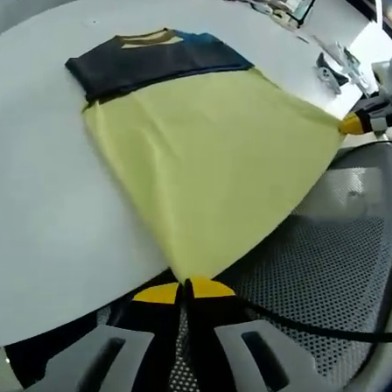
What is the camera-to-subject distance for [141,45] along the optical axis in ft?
0.837

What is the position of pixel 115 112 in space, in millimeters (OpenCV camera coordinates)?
(-99, -107, 201)

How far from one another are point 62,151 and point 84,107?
0.234 feet

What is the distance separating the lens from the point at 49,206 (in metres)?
0.149

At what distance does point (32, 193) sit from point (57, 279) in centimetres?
9.8

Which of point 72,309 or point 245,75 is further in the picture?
point 245,75

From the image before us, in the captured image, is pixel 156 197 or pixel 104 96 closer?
pixel 156 197

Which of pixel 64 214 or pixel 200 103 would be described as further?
pixel 200 103

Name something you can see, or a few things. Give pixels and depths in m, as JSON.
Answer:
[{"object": "white table", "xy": [20, 190], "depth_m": 0.141}]

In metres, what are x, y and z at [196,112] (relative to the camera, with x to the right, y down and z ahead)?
(0.003, -0.111, 0.229)

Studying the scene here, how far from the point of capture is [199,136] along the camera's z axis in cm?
21.6

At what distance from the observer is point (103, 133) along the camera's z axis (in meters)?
0.187

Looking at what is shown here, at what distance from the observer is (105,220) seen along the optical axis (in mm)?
164

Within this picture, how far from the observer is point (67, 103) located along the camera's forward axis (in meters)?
0.187

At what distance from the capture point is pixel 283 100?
0.974ft

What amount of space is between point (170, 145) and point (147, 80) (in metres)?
0.123

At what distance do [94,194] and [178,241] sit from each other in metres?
0.097

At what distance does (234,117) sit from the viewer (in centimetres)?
24.2
